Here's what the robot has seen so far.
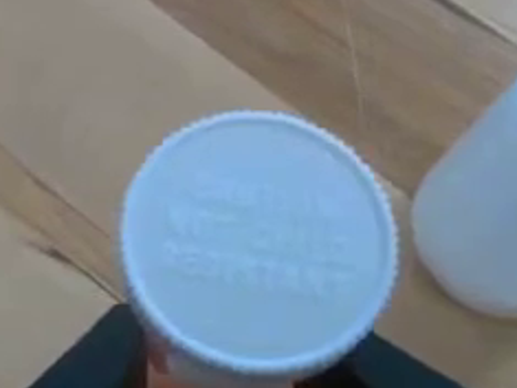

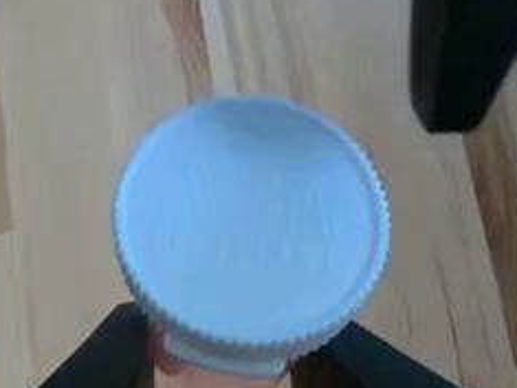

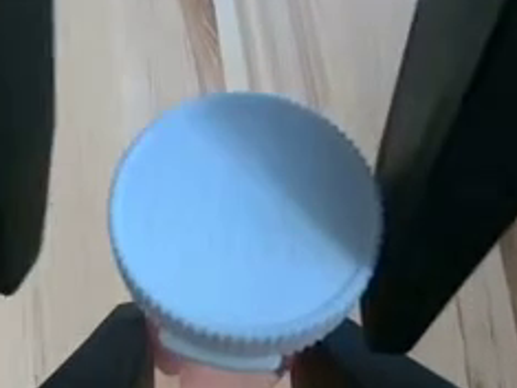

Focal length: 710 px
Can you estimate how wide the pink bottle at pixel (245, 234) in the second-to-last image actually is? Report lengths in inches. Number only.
1.1
